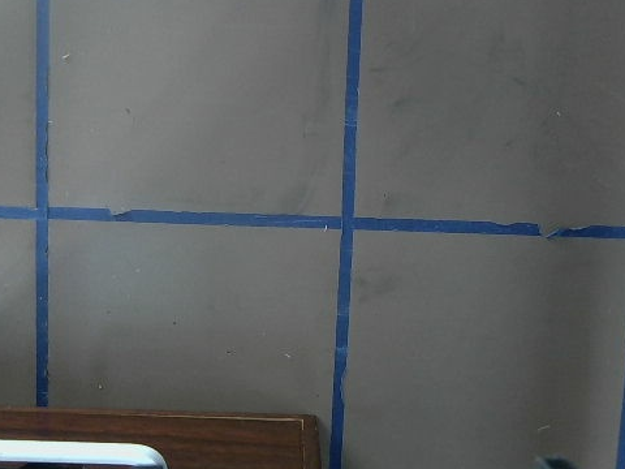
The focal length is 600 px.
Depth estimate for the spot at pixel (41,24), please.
0.463 m.
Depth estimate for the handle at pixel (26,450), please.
0.336 m.
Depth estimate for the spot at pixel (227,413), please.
0.479 m.
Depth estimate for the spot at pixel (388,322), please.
0.481 m.
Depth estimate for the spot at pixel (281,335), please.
0.481 m.
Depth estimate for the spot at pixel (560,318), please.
0.483 m.
